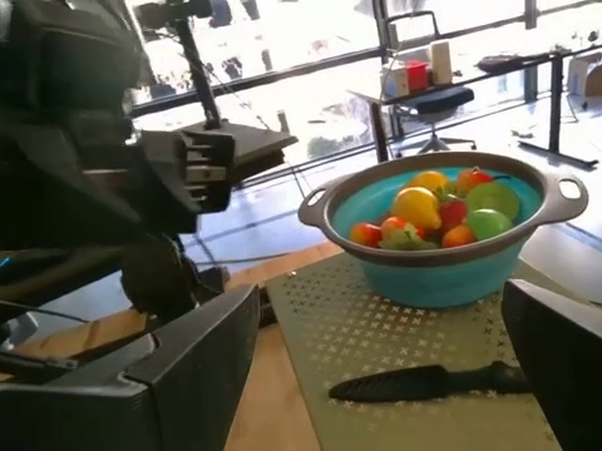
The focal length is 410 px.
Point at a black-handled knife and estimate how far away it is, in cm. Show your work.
Position in the image: (437, 378)
Edge pixels: (428, 366), (430, 399)
Size in the image = √((430 − 428)² + (399 − 366)²) = 33 px
Real size ≈ 2.2 cm
Distance = focal length × real size / size in the image = 410 × 2.2 / 33 = 27.3 cm
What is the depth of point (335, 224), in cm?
37.1
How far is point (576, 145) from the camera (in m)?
3.085
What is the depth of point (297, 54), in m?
3.350
